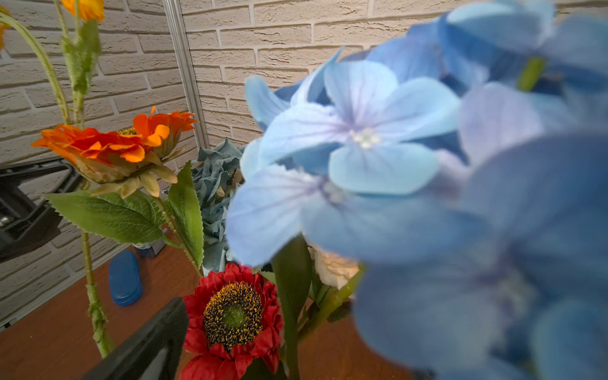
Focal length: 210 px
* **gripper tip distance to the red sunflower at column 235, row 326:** 11 centimetres
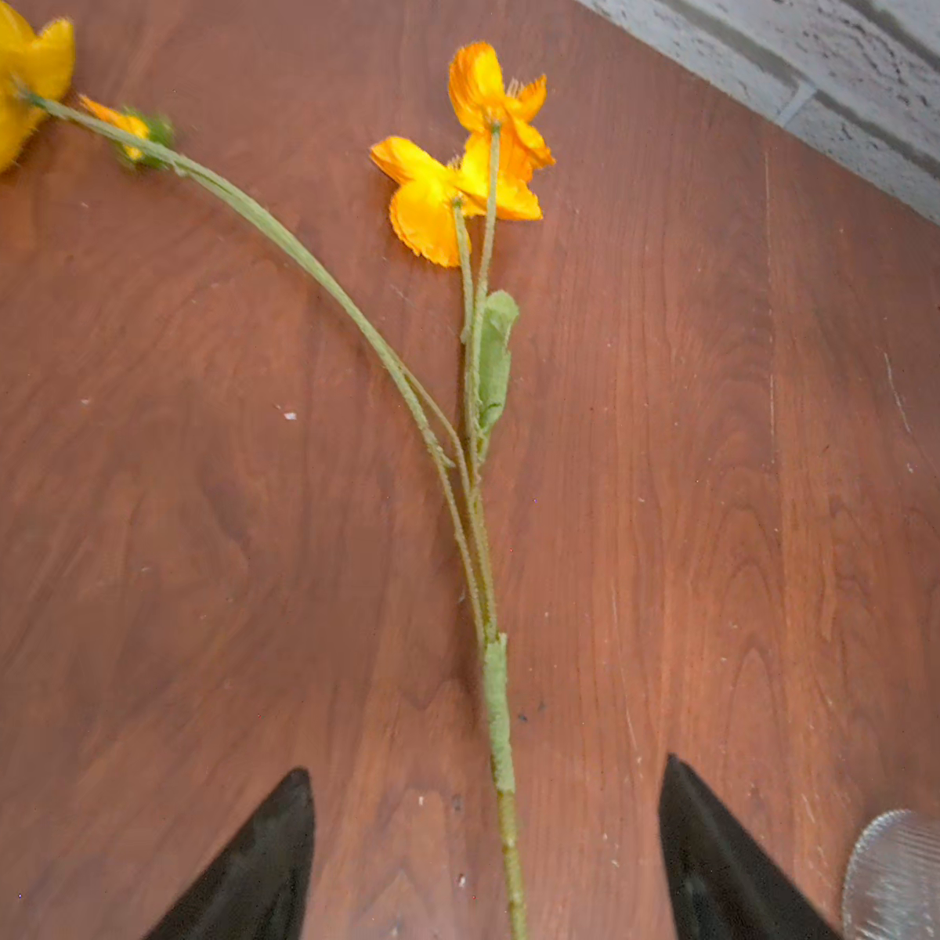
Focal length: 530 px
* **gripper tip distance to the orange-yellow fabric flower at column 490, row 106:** 24 centimetres
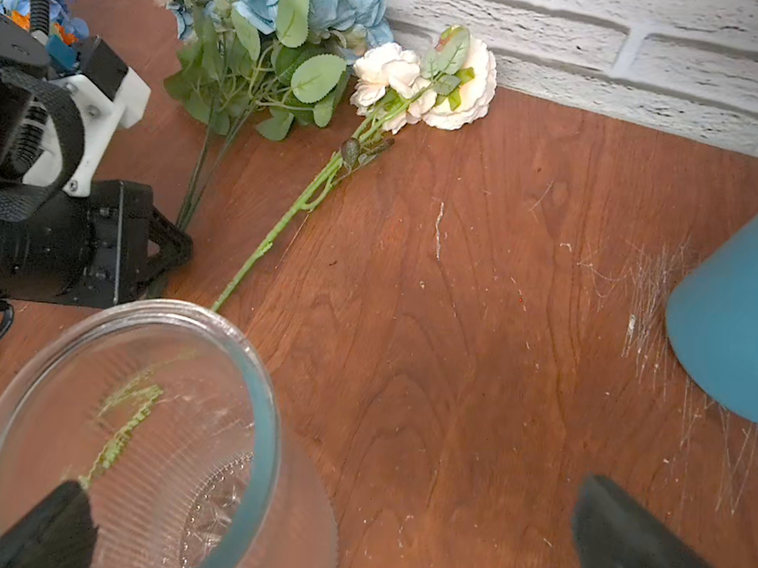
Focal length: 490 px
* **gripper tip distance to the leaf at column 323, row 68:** 34 centimetres
